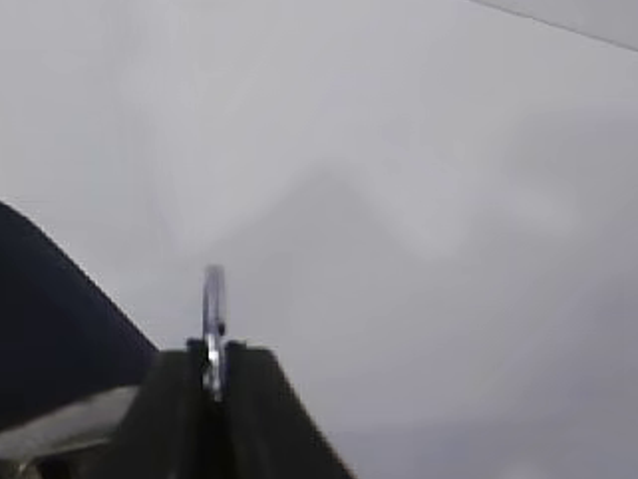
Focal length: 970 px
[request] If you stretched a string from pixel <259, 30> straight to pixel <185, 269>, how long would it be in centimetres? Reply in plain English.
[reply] Somewhere around 16.1cm.
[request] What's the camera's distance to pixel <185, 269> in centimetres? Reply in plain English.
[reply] Approximately 41.5cm.
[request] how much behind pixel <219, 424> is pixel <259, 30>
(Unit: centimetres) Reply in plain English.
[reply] Just about 41.5cm.
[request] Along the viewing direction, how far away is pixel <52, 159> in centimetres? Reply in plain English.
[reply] Close to 46.6cm.
